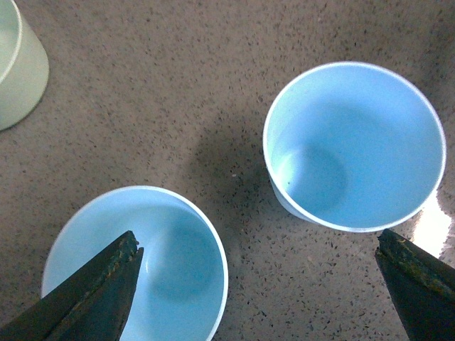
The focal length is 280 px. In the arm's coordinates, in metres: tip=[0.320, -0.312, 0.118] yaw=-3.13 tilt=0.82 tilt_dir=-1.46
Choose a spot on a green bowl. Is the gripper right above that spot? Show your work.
Green bowl: at (18, 63)
Where the gripper would land: (251, 247)
Gap right in the picture ≈ -0.164 m
Gap up in the picture ≈ 0.120 m
Picture right, in the arm's axes = (cos(yaw), sin(yaw)) = (cos(-3.13), sin(-3.13)) = (-1.000, -0.012)
Picture up, in the arm's axes = (-sin(yaw), cos(yaw)) = (0.012, -1.000)
Move = gap right * picture right + gap up * picture up = -0.164 * (-1.000, -0.012) + 0.120 * (0.012, -1.000) = (0.165, -0.118) m
Target = tip + move = (0.320, -0.312) + (0.165, -0.118) = (0.485, -0.430) m
Length of the move = sqrt(0.165^2 + (-0.118)^2) = 0.203 m
Lined up (within 0.02 m)? 0.203 >= 0.02, so no
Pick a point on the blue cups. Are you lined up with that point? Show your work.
Blue cups: at (356, 145)
Where the gripper would land: (251, 247)
Gap right in the picture ≈ 0.065 m
Gap up in the picture ≈ 0.061 m
Picture right, in the arm's axes = (cos(yaw), sin(yaw)) = (cos(-3.13), sin(-3.13)) = (-1.000, -0.012)
Picture up, in the arm's axes = (-sin(yaw), cos(yaw)) = (0.012, -1.000)
Move = gap right * picture right + gap up * picture up = 0.065 * (-1.000, -0.012) + 0.061 * (0.012, -1.000) = (-0.064, -0.062) m
Target = tip + move = (0.320, -0.312) + (-0.064, -0.062) = (0.256, -0.374) m
Length of the move = sqrt((-0.064)^2 + (-0.062)^2) = 0.089 m
Lined up (within 0.02 m)? 0.089 >= 0.02, so no
